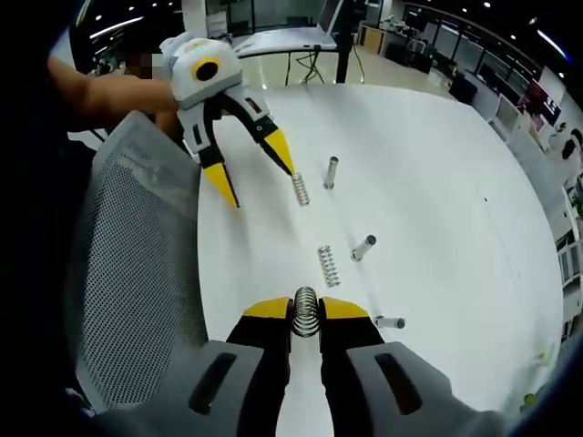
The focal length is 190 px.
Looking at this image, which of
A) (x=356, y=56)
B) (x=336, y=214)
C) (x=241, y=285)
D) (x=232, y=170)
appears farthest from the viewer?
(x=356, y=56)

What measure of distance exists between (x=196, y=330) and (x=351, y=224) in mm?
278

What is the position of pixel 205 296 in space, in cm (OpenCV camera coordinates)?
(-12.0, 10.3, 21.4)

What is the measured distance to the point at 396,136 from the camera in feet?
1.217

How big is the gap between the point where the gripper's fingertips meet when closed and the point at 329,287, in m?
0.106

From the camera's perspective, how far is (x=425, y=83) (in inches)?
105.44

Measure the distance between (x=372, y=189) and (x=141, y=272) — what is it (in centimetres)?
35.4

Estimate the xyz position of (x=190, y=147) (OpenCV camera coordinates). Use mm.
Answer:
(-109, -70, 166)

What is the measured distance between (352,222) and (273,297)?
14.7 centimetres

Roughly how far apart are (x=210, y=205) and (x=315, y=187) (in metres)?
0.166

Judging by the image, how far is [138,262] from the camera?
0.175m

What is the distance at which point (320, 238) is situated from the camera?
0.254m

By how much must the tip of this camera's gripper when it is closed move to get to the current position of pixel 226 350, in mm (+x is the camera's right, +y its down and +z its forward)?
(-30, -14, -72)

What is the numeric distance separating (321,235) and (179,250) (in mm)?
214

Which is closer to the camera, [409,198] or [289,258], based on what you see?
[289,258]

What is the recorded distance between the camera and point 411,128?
39.4 cm

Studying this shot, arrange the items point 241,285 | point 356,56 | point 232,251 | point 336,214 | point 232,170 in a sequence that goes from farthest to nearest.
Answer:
1. point 356,56
2. point 232,170
3. point 336,214
4. point 232,251
5. point 241,285

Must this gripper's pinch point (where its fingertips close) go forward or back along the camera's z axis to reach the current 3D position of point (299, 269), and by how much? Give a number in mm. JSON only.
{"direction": "forward", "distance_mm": 109}

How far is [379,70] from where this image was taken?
2.618 meters

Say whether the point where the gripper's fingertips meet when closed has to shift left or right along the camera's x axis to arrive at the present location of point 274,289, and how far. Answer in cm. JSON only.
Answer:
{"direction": "left", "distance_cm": 3.3}

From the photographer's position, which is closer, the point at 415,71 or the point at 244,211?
the point at 244,211

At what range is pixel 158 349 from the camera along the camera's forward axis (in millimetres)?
140

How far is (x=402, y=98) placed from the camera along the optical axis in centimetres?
48.1

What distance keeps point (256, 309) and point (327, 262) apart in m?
0.155

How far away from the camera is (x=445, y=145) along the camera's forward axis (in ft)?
1.237

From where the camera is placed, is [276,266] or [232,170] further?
[232,170]

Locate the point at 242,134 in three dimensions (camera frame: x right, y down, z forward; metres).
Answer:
(-0.115, -0.170, 0.362)
